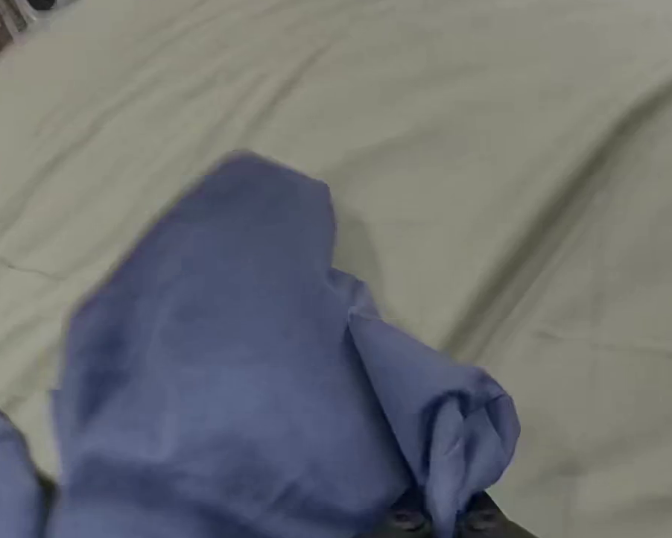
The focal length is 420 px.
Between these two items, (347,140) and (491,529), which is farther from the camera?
(347,140)

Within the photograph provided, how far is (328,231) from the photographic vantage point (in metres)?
0.154

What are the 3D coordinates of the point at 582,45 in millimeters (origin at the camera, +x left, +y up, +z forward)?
(-157, 162, 233)

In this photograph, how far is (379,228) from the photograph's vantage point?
6.83 inches

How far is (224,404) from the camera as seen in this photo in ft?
0.420

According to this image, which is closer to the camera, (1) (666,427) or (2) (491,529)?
(2) (491,529)

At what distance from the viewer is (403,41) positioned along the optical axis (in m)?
0.263

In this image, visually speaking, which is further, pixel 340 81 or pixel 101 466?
pixel 340 81

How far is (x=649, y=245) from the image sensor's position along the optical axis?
0.463 ft

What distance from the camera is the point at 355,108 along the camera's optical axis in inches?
8.87

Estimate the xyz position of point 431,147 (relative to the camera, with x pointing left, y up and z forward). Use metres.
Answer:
(-0.043, 0.059, 0.195)

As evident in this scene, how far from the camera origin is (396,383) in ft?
0.361

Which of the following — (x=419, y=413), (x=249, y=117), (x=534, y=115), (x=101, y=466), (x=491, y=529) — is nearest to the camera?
(x=491, y=529)

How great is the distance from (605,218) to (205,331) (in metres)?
0.163

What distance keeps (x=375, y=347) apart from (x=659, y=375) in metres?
0.101

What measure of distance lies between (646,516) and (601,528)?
1.6 centimetres

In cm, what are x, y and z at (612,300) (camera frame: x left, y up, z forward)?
(-10.1, -1.0, 13.3)

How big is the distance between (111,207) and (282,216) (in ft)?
0.448

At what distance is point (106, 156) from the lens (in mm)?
267

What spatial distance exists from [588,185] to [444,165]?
6.7 centimetres

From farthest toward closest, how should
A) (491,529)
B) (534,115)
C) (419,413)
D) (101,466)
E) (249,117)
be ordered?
(249,117) → (534,115) → (101,466) → (419,413) → (491,529)

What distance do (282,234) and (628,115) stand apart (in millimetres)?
192

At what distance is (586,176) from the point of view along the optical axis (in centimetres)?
16.7
